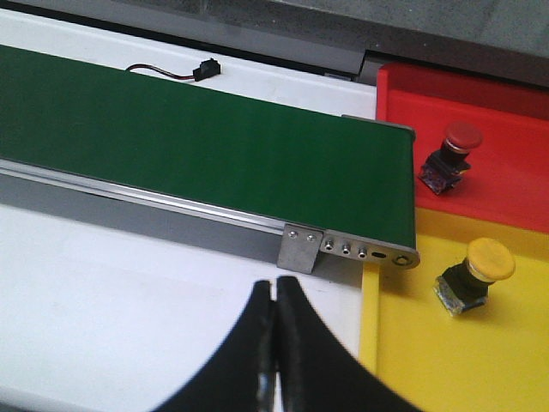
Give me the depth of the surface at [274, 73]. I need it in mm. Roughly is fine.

Somewhere near 592mm.

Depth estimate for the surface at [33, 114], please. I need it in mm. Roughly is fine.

Roughly 398mm from the viewpoint.

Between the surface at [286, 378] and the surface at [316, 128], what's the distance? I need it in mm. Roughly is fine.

Looks like 355mm.

